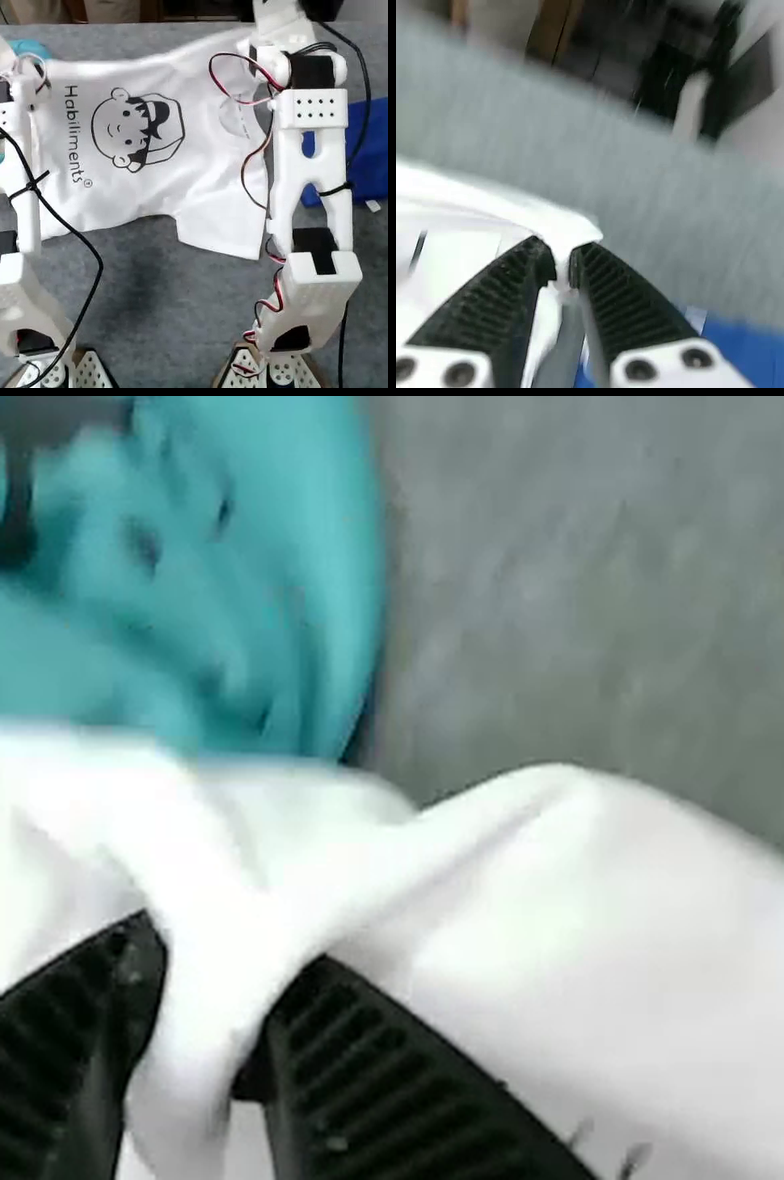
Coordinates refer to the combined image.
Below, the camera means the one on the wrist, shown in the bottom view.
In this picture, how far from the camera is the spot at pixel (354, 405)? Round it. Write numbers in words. Twenty-four centimetres.
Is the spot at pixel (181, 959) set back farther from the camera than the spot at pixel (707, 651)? No.
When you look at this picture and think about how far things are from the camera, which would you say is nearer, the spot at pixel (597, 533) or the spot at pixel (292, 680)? The spot at pixel (292, 680).
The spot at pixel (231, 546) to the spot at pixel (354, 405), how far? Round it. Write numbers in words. Four centimetres.
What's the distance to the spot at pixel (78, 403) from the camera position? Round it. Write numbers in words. Twenty-one centimetres.
